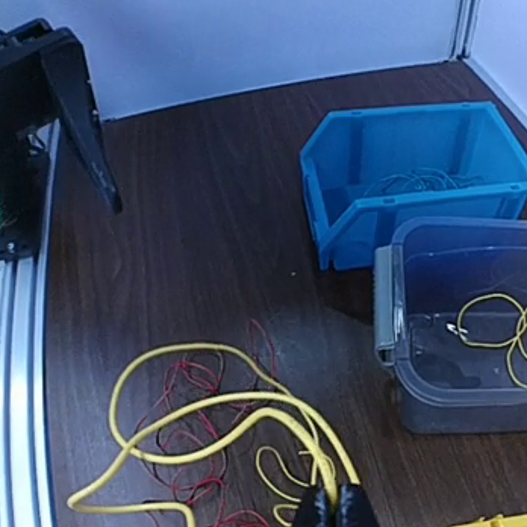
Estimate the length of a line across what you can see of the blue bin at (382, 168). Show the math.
Real span ≈ 24.4 cm
Edges: (307, 200), (520, 147)
Span in the image = √((520 - 307)² + (200 - 147)²) = 219 px
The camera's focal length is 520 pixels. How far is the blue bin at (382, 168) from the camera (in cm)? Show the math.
Distance = focal length × real span / span in the image = 520 × 24.4 / 219 = 57.9 cm
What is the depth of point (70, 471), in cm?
40.6
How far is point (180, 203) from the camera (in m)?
0.630
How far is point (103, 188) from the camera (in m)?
0.196
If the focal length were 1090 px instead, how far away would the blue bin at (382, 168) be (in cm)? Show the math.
Distance = focal length × real span / span in the image = 1090 × 24.4 / 219 = 121.4 cm
